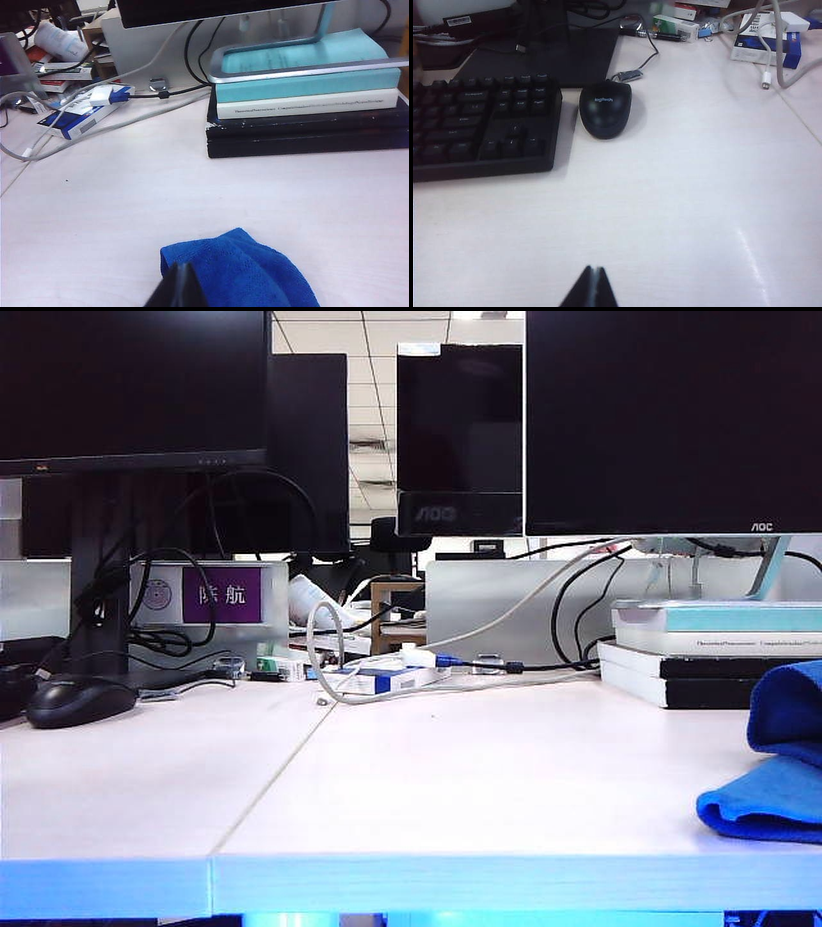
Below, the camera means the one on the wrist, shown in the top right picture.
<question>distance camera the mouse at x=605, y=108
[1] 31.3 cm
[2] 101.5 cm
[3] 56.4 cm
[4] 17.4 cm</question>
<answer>1</answer>
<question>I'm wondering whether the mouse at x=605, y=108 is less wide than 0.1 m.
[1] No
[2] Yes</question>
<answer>2</answer>
